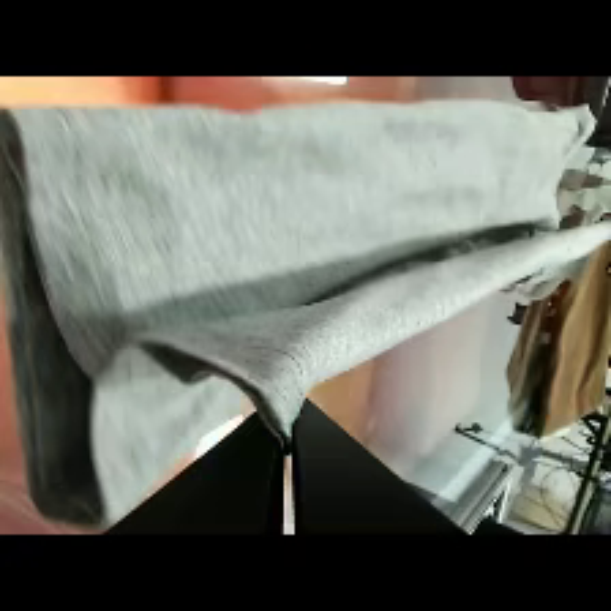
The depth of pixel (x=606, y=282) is 1.014 metres.
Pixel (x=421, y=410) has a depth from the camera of 0.628 metres.
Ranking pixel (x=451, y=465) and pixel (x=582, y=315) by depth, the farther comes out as pixel (x=582, y=315).
